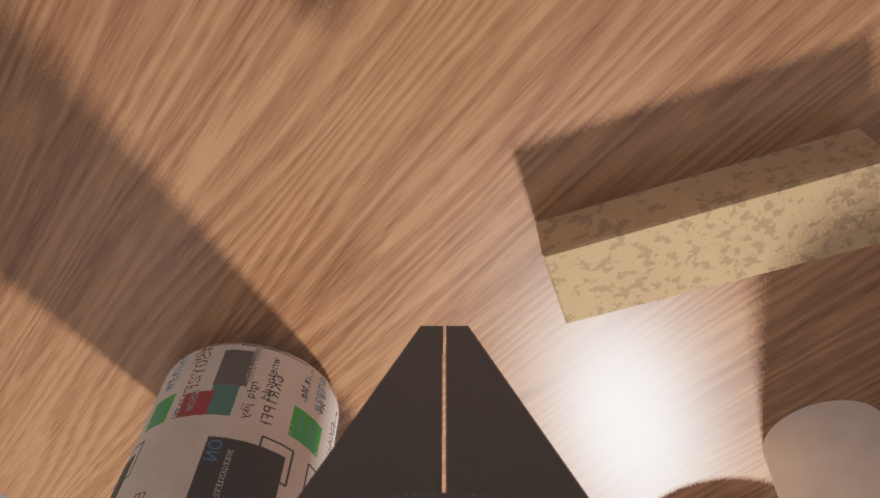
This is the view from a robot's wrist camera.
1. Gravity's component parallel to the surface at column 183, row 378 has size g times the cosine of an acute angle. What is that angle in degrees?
approximately 0 deg
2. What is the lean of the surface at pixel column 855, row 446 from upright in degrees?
approximately 4 deg
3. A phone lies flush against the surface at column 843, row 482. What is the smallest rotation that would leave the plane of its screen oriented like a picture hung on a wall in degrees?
approximately 4 deg
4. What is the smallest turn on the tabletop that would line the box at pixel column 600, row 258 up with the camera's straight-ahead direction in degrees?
approximately 68 deg
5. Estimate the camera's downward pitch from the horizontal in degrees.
approximately 54 deg
